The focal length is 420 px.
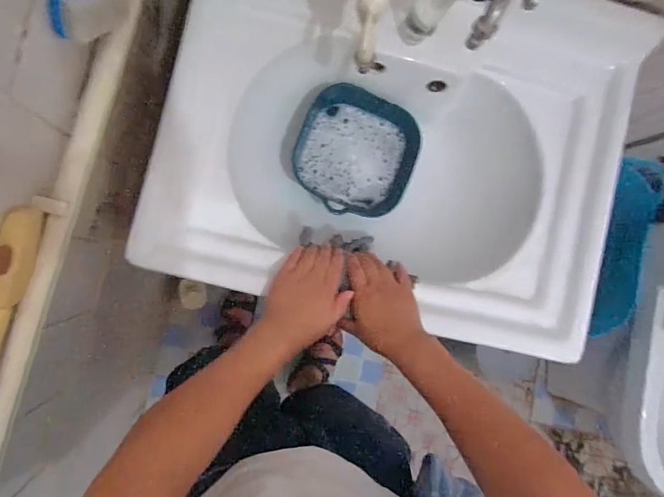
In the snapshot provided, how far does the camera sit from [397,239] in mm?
690

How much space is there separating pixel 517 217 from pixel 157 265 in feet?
1.625

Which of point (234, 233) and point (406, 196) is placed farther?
point (406, 196)

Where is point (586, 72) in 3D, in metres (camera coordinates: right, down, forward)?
(0.349, -0.247, 0.616)

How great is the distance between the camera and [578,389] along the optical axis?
54.59 inches

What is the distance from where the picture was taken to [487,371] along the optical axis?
60.88 inches

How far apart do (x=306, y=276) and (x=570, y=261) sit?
367mm

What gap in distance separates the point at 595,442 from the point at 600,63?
4.270 ft

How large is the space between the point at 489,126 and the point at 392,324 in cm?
33.9

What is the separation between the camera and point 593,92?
0.621m

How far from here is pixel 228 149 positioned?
0.543 meters

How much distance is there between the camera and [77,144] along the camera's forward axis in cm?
39.0

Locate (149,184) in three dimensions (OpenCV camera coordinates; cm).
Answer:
(-22.5, -7.9, 49.7)

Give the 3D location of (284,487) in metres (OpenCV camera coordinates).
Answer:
(-0.043, 0.204, 0.373)

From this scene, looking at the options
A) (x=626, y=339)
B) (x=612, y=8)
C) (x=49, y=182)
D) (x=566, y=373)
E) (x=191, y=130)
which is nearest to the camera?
(x=49, y=182)

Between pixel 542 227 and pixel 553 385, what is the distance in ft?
3.491

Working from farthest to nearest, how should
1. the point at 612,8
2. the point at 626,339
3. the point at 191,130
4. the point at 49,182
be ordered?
the point at 626,339
the point at 612,8
the point at 191,130
the point at 49,182

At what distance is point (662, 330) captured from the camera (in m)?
1.112

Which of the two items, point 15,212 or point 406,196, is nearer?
point 15,212

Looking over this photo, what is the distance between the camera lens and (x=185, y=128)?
20.14 inches

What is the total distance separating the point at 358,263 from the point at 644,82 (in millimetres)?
658

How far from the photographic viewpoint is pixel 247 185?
0.593 metres

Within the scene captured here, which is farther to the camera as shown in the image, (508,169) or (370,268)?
(508,169)
